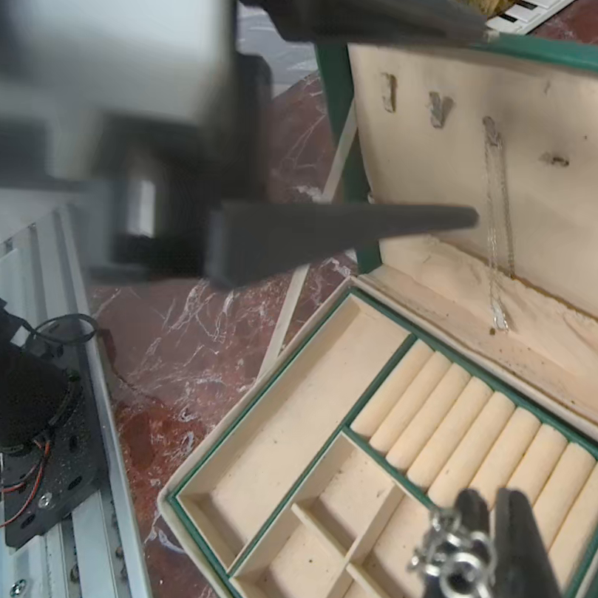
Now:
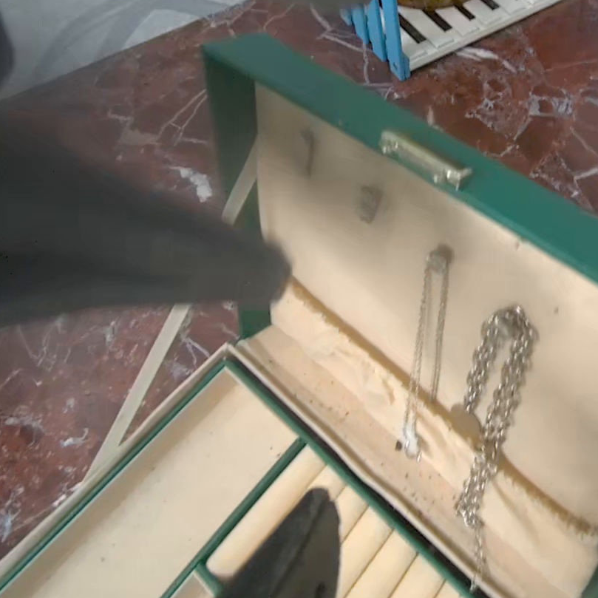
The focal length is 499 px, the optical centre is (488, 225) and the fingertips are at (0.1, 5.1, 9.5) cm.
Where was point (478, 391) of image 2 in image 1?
[542, 244]
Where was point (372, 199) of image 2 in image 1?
[440, 104]
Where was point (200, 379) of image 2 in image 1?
[332, 304]
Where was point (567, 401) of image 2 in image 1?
out of view
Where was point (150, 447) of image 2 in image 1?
[300, 357]
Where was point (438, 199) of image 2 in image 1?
[485, 72]
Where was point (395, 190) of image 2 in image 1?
[454, 86]
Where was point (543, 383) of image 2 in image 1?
[589, 214]
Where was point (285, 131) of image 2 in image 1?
[372, 78]
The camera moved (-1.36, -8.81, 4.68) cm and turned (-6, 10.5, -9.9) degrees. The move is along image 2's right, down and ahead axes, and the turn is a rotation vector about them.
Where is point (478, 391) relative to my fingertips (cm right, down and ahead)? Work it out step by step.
Same point in image 1: (542, 244)
Lens distortion: small
Corrected for the turn = (542, 244) rotated by (6, -10.5, 9.9) degrees = (451, 193)
Disparity in y = 193 − 391 = -198 px
Pixels from centre = 193 − 225 = -32 px
Depth = (focal length × move down − pixels from centre × move ahead) / disparity = (499 × (-8.81) − (-32) × 4.68) / (-198) = (-4396.19 − (-149.76)) / (-198) = -4246.43 / (-198) = 21.4 cm
Right of the camera ≈ -0.4 cm
Down from the camera ≈ 6.7 cm
From the fingertips = (right, down, depth) − fingertips = (-0.4, 6.7, 21.4) − (0.1, 5.1, 9.5) = (-0.5, 1.6, 11.9) cm
Would closing now pinch that exact spot? no
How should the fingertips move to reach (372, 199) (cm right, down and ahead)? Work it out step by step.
Same point in image 1: (440, 104)
Lens distortion: small
Corrected for the turn = (440, 104) rotated by (6, -10.5, 9.9) degrees = (370, 27)
Disparity in y = 27 − 199 = -172 px
Pixels from centre = 27 − 225 = -198 px
Depth = (focal length × move down − pixels from centre × move ahead) / disparity = (499 × (-8.81) − (-198) × 4.68) / (-172) = (-4396.19 − (-926.64)) / (-172) = -3469.55 / (-172) = 20.2 cm
Right of the camera = (x − centre x) × depth / focal length = (372 − 488) × 20.2 / 499 = -4.7 cm
Down from the camera = (y − centre y) × depth / focal length = (199 − 225) × 20.2 / 499 = -1.1 cm
From the fingertips = (right, down, depth) − fingertips = (-4.7, -1.1, 20.2) − (0.1, 5.1, 9.5) = (-4.8, -6.2, 10.7) cm
Would closing now pinch that exact spot? no
